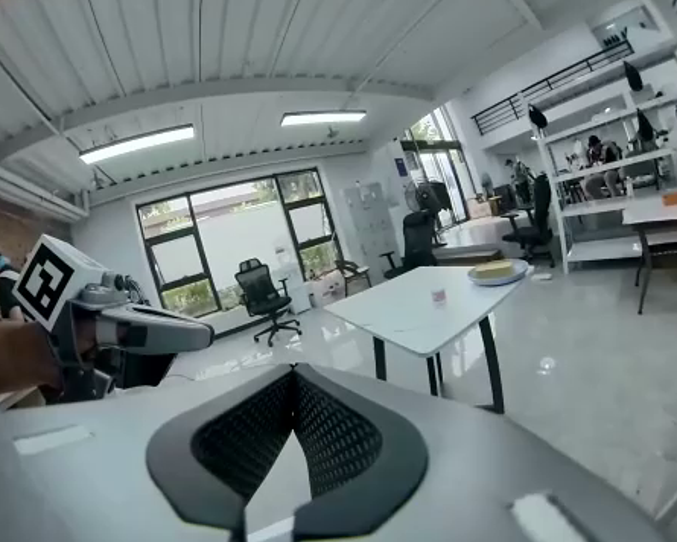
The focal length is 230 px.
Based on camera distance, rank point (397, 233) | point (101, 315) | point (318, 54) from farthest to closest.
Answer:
point (397, 233), point (318, 54), point (101, 315)

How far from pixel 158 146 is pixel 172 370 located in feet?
9.76

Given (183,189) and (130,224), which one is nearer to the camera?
(130,224)

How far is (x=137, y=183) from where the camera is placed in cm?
263.0

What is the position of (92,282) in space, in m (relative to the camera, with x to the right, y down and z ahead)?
(-0.229, 0.016, 0.143)

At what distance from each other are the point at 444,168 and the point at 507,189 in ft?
8.49

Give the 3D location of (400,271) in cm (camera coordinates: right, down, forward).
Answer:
(76.8, 1.3, 283.9)

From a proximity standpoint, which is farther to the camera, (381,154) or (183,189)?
(381,154)

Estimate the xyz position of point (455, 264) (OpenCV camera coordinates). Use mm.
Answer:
(1940, -94, 3700)

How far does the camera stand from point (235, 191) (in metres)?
3.76

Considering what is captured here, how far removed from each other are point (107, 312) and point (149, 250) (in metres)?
4.16

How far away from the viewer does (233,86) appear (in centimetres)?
166.6

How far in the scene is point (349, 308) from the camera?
108.2 cm

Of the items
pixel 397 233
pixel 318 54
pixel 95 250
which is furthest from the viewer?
pixel 397 233

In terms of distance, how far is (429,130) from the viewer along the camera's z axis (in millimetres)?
5662

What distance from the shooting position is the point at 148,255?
302.5cm

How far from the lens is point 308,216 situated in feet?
14.72

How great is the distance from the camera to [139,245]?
280.9 centimetres

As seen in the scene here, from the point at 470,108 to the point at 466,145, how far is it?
157.6 centimetres

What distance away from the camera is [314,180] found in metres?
4.52

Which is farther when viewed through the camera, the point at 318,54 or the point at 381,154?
the point at 381,154

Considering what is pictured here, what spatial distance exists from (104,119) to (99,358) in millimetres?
2443

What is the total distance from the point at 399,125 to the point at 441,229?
2996 mm
